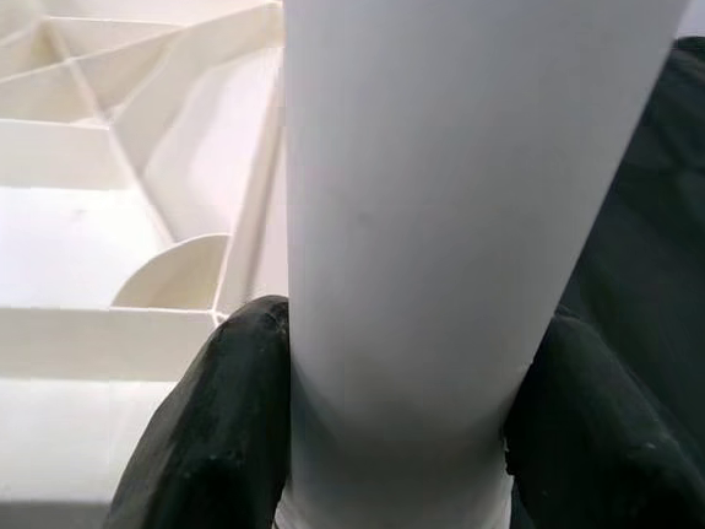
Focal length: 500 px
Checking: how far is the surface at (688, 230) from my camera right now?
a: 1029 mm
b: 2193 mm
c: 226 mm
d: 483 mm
c
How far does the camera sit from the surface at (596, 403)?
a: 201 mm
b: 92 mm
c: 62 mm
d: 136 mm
c
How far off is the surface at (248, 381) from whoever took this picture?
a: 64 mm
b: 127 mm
a
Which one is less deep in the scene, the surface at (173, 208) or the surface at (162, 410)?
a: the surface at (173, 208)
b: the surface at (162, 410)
b
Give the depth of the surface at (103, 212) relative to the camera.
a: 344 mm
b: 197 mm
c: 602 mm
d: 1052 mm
b
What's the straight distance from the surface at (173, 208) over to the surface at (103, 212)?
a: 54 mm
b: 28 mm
b
